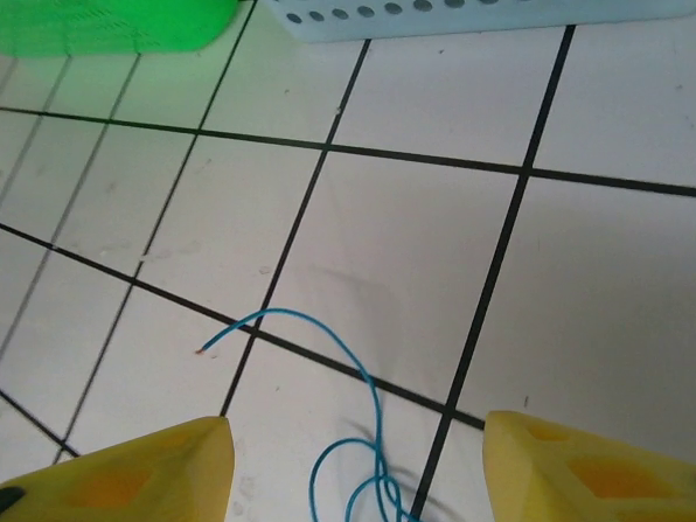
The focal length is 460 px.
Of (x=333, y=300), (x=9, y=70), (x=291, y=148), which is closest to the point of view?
(x=333, y=300)

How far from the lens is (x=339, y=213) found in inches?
8.73

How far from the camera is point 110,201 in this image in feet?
1.010

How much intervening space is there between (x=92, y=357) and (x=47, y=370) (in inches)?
1.66

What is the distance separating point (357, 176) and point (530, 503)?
17.3 cm

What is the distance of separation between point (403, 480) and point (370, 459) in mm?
15

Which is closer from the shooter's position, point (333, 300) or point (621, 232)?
point (621, 232)

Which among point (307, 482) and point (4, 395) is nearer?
point (307, 482)

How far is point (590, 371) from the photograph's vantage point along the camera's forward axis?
0.155 m

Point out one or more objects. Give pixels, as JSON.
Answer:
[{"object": "blue cable", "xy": [363, 439]}]

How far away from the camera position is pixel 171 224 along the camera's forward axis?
27.3 centimetres

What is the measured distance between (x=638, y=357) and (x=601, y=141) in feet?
0.270

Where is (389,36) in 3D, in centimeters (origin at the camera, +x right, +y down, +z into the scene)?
(2.1, -11.4, 23.6)

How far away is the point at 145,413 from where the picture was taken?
0.237 meters

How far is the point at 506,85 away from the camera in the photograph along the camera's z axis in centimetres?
20.3

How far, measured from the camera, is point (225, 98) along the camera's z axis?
286mm

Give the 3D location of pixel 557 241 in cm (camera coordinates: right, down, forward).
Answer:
(7.9, -0.7, 17.3)

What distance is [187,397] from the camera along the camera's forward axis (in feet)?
0.750
